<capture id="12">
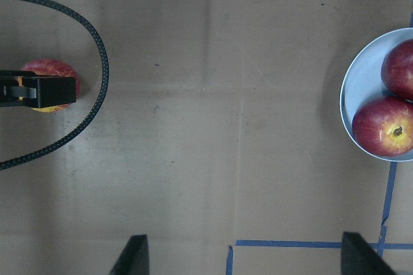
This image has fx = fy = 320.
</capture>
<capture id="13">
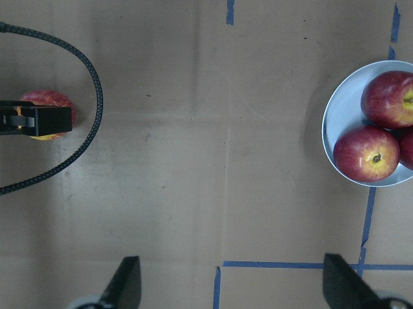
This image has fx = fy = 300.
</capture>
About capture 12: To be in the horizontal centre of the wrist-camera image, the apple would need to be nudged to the left.
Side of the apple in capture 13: right.
